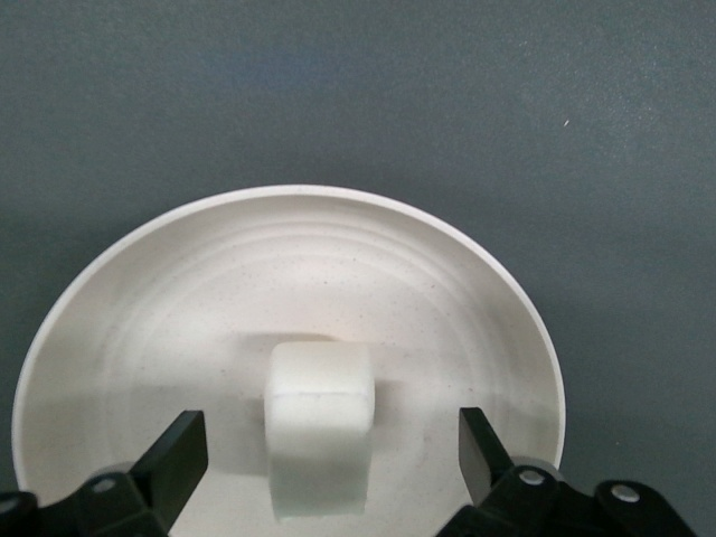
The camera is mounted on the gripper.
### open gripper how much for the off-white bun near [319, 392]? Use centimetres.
3.5 centimetres.

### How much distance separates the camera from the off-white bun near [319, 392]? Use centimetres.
14.3 centimetres.

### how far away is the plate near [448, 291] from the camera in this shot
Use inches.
6.7 inches.

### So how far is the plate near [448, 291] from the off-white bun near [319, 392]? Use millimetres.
63 millimetres.

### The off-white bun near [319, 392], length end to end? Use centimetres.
6.0 centimetres.

